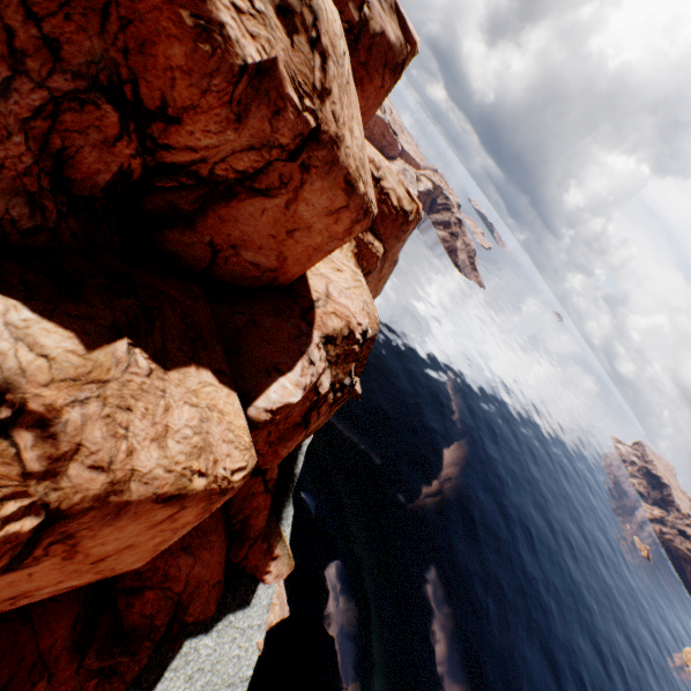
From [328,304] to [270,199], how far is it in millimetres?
8932

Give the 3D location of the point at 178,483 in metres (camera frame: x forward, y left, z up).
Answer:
(13.11, 5.91, -4.91)

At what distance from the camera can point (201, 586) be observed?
21.2 m

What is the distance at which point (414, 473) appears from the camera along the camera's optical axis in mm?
49150

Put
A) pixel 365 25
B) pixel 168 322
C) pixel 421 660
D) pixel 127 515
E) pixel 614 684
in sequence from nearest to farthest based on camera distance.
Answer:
1. pixel 127 515
2. pixel 168 322
3. pixel 365 25
4. pixel 421 660
5. pixel 614 684

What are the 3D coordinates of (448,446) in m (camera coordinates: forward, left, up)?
(59.90, -17.00, -16.62)

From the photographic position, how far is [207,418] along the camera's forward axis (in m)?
14.7

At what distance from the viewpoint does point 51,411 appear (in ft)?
31.4

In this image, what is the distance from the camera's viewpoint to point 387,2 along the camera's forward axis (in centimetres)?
2121

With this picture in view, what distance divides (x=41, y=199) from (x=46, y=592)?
14192 mm

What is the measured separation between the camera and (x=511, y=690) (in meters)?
40.6

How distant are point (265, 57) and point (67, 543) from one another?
16262mm

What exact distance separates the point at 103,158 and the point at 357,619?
3680 centimetres

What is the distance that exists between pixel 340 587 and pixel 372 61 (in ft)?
128

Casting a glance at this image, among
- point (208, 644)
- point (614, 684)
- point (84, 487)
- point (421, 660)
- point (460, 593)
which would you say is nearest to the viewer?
point (84, 487)

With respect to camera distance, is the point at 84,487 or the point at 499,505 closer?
the point at 84,487

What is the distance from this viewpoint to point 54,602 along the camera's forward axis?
16.1 metres

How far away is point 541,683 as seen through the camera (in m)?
45.0

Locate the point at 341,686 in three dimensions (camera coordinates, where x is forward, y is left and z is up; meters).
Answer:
(27.73, 0.29, -26.23)

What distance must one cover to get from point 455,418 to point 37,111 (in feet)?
220

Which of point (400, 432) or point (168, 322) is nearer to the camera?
point (168, 322)

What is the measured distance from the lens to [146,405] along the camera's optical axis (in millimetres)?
12279

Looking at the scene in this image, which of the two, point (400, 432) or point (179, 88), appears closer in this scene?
point (179, 88)
